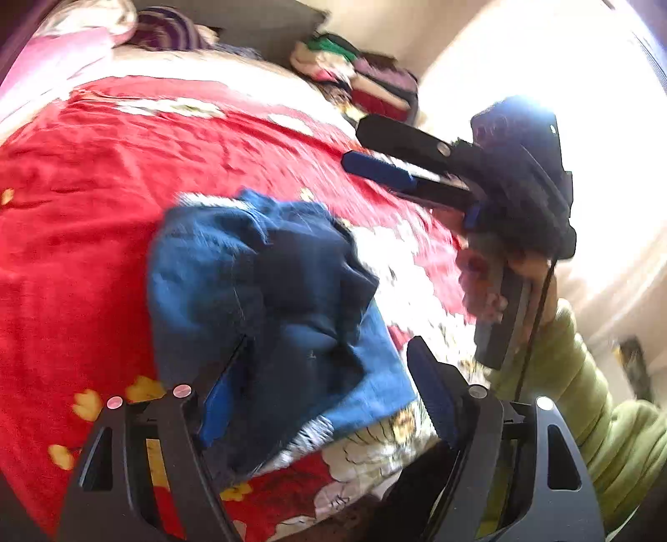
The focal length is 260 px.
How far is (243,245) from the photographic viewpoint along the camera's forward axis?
16.2cm

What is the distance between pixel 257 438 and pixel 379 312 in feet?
0.560

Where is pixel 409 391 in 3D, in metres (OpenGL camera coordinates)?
(0.070, -0.103, -0.202)

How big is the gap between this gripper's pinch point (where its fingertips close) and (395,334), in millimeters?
141

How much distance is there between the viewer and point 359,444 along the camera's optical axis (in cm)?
16.9

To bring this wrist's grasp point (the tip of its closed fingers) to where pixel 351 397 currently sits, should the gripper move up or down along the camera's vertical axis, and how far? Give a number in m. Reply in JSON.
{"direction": "down", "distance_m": 0.055}

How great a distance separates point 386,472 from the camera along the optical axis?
0.171 meters

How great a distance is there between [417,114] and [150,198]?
6.440 ft

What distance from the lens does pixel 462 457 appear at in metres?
0.045

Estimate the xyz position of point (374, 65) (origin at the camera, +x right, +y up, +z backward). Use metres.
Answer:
(0.315, 1.510, -1.372)

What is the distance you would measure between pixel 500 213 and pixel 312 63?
1.788 metres

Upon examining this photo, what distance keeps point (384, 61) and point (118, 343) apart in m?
2.142

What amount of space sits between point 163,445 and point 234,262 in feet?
0.386

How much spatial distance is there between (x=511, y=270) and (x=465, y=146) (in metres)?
0.099

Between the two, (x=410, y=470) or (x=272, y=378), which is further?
(x=410, y=470)

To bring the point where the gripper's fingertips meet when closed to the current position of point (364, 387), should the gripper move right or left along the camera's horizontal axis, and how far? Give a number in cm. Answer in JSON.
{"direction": "right", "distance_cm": 2.6}

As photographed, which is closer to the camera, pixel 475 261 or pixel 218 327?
pixel 218 327

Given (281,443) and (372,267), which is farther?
(372,267)

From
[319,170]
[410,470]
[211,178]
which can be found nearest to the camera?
[410,470]

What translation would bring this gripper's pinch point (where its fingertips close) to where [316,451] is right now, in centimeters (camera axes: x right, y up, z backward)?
(-1.0, -9.0, -1.9)

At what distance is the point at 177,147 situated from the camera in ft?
0.798

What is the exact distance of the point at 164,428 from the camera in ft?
0.164

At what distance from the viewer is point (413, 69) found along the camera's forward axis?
1577 millimetres

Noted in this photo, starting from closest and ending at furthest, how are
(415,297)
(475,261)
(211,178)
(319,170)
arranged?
(475,261)
(211,178)
(415,297)
(319,170)

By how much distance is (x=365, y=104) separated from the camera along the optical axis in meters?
1.507

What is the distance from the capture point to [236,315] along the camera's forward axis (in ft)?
0.437

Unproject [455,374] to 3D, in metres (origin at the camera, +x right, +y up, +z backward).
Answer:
(0.045, -0.036, -0.080)
